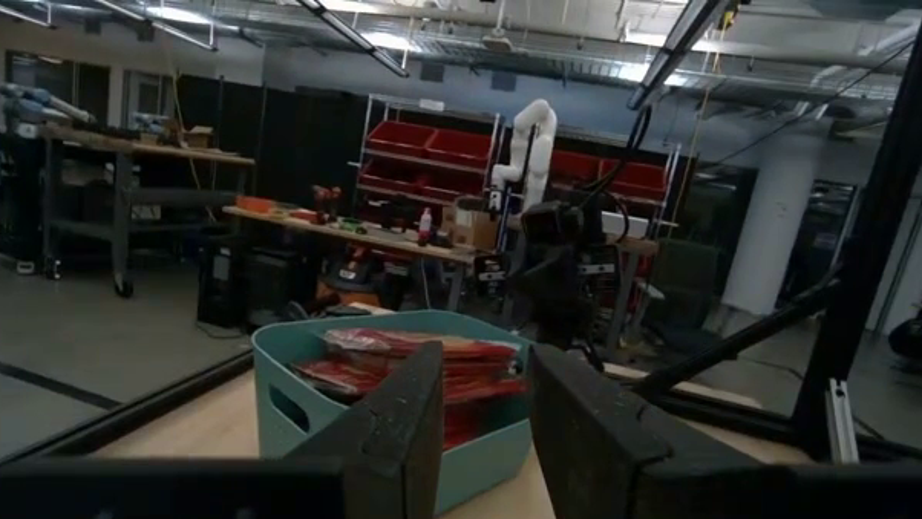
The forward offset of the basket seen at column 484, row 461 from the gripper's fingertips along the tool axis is 24.1 centimeters.
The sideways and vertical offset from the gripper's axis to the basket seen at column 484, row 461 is 2.1 centimeters to the right and 22.9 centimeters down.
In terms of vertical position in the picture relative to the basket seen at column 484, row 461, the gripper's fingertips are further up.
